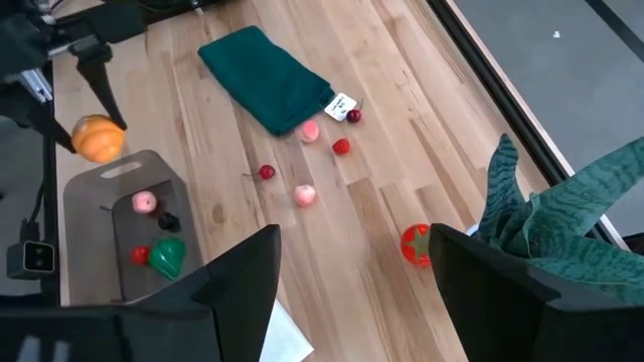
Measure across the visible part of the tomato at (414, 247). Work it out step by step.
Actual size ≈ 5.1 cm
Edge pixels: (414, 224), (415, 264)
Size in the image = √((415 - 414)² + (264 - 224)²) = 40 px
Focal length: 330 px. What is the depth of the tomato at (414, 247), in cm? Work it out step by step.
Distance = focal length × actual size / size in the image = 330 × 5.1 / 40 = 42.1 cm
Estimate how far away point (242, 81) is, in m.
0.570
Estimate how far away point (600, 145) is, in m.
1.457
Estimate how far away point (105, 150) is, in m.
0.291
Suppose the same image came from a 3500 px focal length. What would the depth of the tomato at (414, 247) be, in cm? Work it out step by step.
Distance = focal length × actual size / size in the image = 3500 × 5.1 / 40 = 446.2 cm
